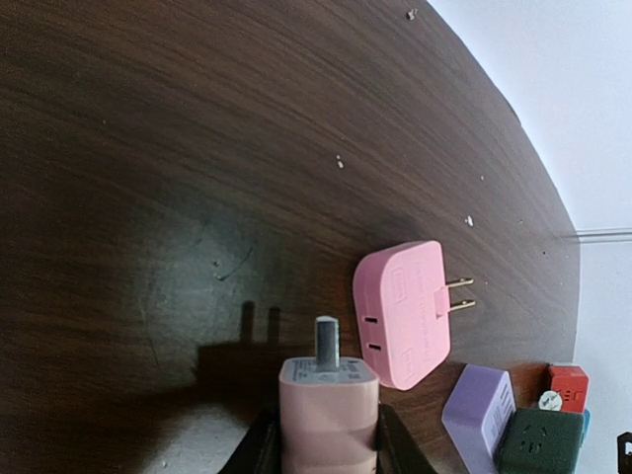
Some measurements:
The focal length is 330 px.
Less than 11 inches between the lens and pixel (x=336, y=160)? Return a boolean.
True
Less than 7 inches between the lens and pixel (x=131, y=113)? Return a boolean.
True
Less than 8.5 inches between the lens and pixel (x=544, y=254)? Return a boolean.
False
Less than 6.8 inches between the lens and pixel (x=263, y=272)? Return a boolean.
True
